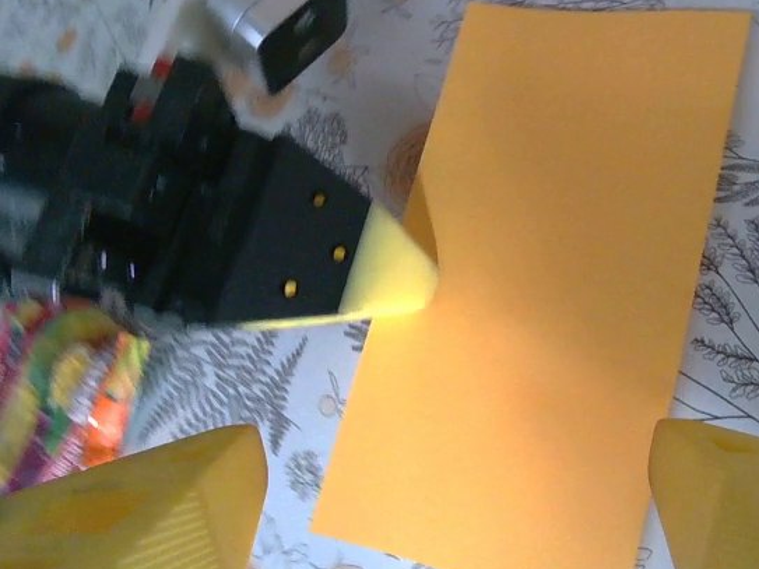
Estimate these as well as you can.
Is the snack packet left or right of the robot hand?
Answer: left
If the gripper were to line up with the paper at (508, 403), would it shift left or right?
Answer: right
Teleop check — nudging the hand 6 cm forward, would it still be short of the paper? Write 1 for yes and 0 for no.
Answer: 1
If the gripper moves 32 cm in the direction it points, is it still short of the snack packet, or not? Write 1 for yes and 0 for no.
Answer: 0
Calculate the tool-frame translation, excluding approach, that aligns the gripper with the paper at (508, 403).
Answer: 1.9 cm to the right / 5.9 cm down
